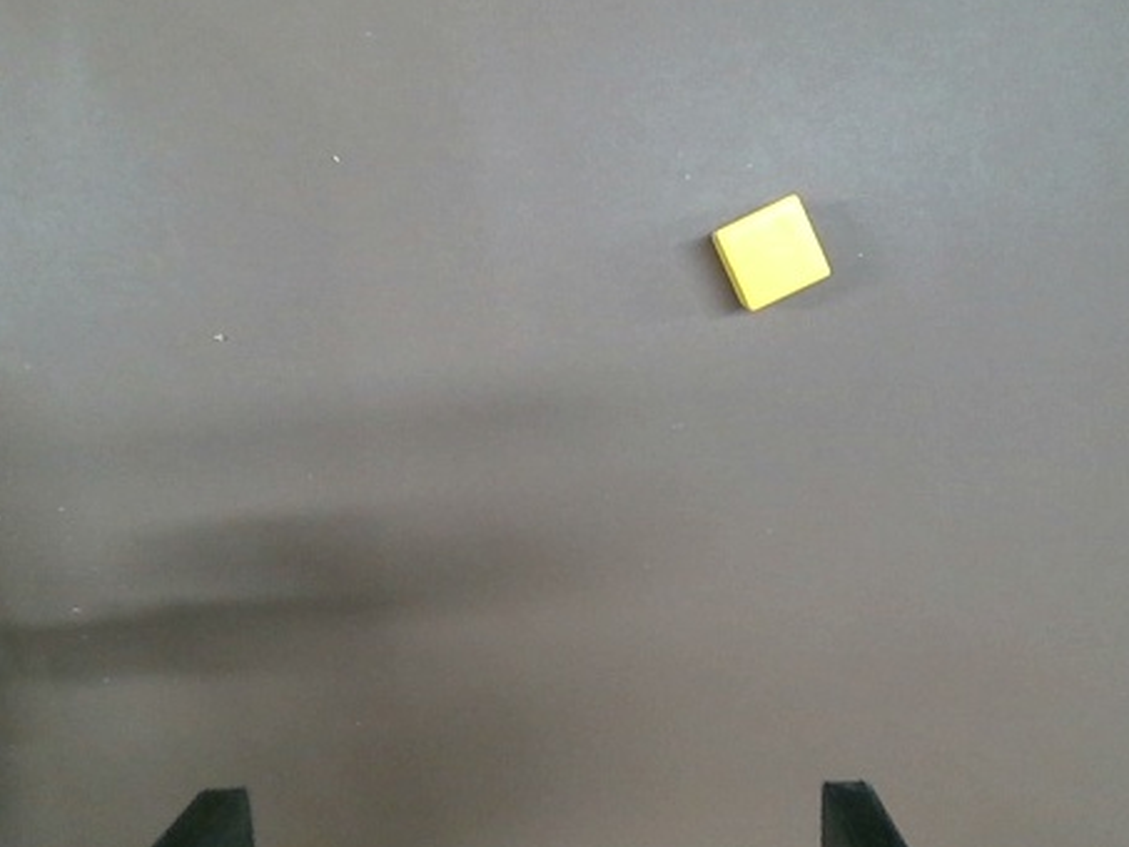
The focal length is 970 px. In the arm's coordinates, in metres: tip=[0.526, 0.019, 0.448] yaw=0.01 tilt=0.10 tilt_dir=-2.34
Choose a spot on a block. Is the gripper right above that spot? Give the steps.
Block: at (771, 252)
Where the gripper would land: (626, 411)
Offset right in the image ≈ 0.084 m
Offset up in the image ≈ 0.096 m
Image right, in the arm's axes = (cos(yaw), sin(yaw)) = (cos(0.01), sin(0.01)) = (1.000, 0.010)
Image up, in the arm's axes = (-sin(yaw), cos(yaw)) = (-0.010, 1.000)
Move = offset right × image right + offset up × image up = 0.084 × (1.000, 0.010) + 0.096 × (-0.010, 1.000) = (0.083, 0.097) m
New position = tip + move = (0.526, 0.019) + (0.083, 0.097) = (0.609, 0.116) m
Length of the move = √(0.083² + 0.097²) = 0.128 m
Lined up (within 0.02 m)? 0.128 ≥ 0.02, so no
